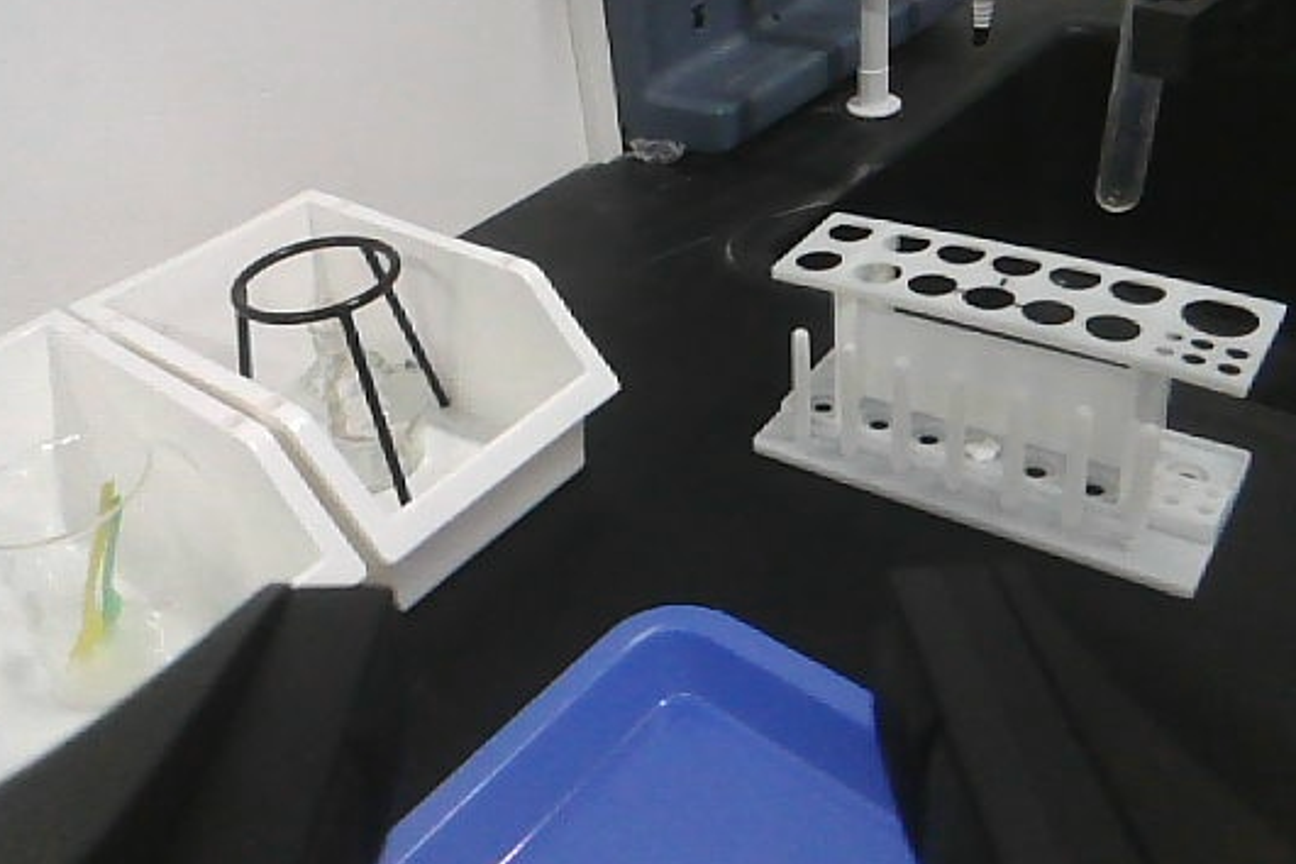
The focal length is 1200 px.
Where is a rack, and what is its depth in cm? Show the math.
Pixel: (1026, 335)
Edges: (975, 523), (1038, 252)
Span in the image = √((1038 - 975)² + (523 - 252)²) = 278 px
True span ≈ 13.5 cm
Depth = focal length · true span / span in the image = 1200 · 13.5 / 278 = 58.3 cm
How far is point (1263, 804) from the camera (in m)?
0.45
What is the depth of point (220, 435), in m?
0.51
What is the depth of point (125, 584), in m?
0.56
